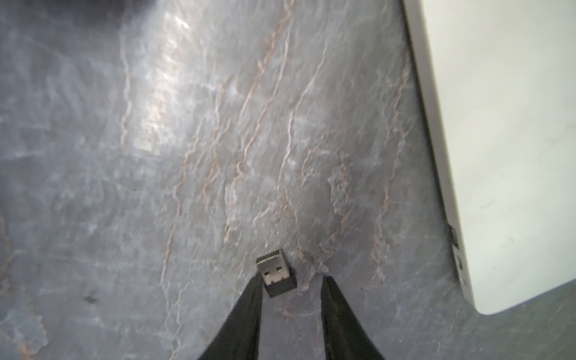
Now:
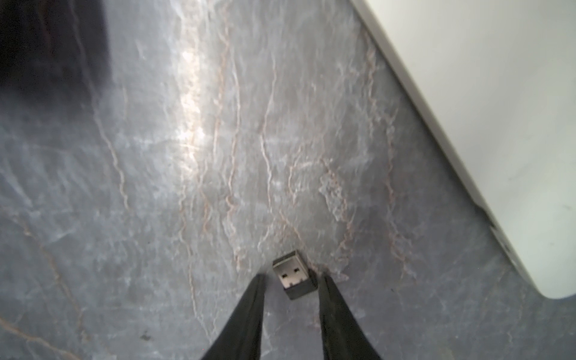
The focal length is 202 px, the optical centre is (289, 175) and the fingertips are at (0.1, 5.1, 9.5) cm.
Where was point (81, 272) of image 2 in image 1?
[33, 205]
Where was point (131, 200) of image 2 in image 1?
[130, 138]
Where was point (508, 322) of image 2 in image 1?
[441, 333]
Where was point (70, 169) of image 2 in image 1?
[64, 80]
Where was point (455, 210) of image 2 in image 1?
[430, 227]
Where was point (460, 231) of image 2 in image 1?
[428, 246]
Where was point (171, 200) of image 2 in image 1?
[177, 149]
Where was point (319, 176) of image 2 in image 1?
[331, 167]
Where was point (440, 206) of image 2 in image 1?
[419, 220]
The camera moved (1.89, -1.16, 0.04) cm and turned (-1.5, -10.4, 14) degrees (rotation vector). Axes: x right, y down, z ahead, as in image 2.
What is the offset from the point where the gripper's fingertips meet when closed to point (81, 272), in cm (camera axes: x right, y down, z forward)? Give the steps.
Match in image 1: (33, 205)
Lens distortion: small
With the camera's turn undone = (33, 205) rotated by (1.5, 10.4, -14) degrees = (123, 241)
Disparity in x = 123 - 81 = 42 px
Pixels from centre = 123 - 289 = -166 px
Depth = (focal length * move right - pixels from centre * move ahead) / disparity = (202 * 1.89 - (-166) * 0.04) / 42 = (381.78 - (-6.64)) / 42 = 388.42 / 42 = 9.2 cm
Right of the camera ≈ -9.5 cm
Down from the camera ≈ 4.2 cm
From the fingertips = (right, down, depth) - fingertips = (-9.5, 4.2, 9.2) - (0.1, 5.1, 9.5) = (-9.6, -0.9, -0.3) cm
Would closing now pinch that exact spot? no
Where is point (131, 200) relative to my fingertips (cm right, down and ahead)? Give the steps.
Match in image 1: (130, 138)
Lens distortion: small
With the camera's turn undone = (130, 138) rotated by (1.5, 10.4, -14) degrees = (178, 168)
Disparity in x = 178 - 131 = 47 px
Pixels from centre = 178 - 289 = -111 px
Depth = (focal length * move right - pixels from centre * move ahead) / disparity = (202 * 1.89 - (-111) * 0.04) / 47 = (381.78 - (-4.44)) / 47 = 386.22 / 47 = 8.2 cm
Right of the camera = (x - centre x) * depth / focal length = (131 - 289) * 8.2 / 202 = -6.4 cm
Down from the camera = (y - centre y) * depth / focal length = (200 - 175) * 8.2 / 202 = 1.0 cm
From the fingertips = (right, down, depth) - fingertips = (-6.4, 1.0, 8.2) - (0.1, 5.1, 9.5) = (-6.5, -4.1, -1.3) cm
Would closing now pinch that exact spot? no
